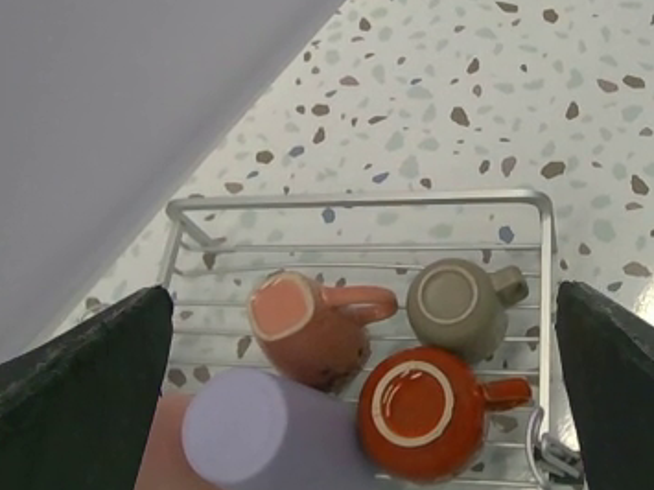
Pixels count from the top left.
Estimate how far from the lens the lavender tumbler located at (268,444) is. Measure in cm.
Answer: 36 cm
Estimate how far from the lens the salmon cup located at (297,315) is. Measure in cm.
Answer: 44 cm
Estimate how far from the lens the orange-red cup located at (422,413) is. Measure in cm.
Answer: 42 cm
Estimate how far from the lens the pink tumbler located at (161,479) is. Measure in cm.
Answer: 40 cm
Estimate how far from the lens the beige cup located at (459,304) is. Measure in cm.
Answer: 46 cm
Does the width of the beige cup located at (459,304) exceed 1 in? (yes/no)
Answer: yes
